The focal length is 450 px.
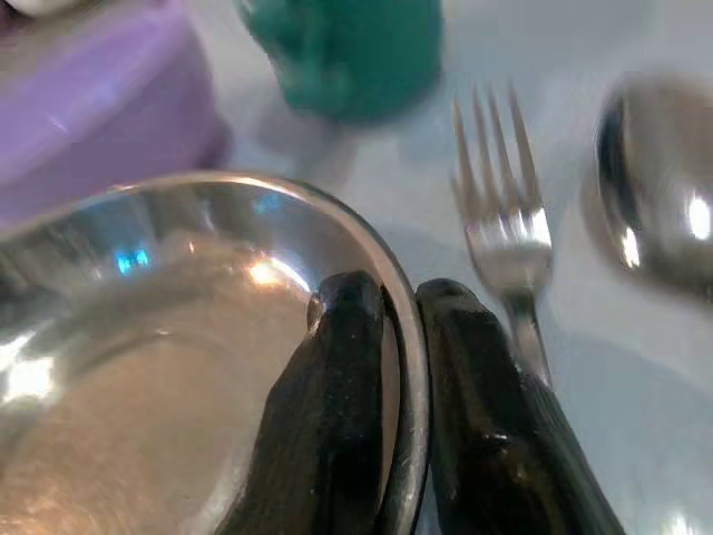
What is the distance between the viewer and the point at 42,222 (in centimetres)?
15.9

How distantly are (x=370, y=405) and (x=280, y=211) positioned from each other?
86 mm

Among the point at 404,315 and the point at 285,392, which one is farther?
the point at 404,315

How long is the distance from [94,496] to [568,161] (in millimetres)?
167

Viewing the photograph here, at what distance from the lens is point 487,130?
0.162 metres

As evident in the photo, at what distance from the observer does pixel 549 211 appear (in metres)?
0.131

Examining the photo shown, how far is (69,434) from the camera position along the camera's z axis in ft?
0.461

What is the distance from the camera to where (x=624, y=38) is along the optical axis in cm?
16.8

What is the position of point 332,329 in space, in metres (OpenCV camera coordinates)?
(-0.004, 0.011, 0.077)

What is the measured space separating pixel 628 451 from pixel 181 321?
5.22 inches

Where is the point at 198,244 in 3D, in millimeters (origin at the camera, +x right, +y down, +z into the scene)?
(-56, -6, 159)

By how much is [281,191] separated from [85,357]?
3.69 inches

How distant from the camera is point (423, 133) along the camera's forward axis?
0.174 metres

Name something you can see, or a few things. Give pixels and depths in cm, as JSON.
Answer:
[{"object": "fork", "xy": [507, 213], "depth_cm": 13.5}, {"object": "spoon", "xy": [652, 184], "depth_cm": 12.1}]

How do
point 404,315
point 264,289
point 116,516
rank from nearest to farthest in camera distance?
1. point 404,315
2. point 116,516
3. point 264,289

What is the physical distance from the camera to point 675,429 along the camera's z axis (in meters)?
0.092

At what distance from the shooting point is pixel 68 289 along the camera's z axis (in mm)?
163

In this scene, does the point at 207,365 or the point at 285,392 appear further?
the point at 207,365
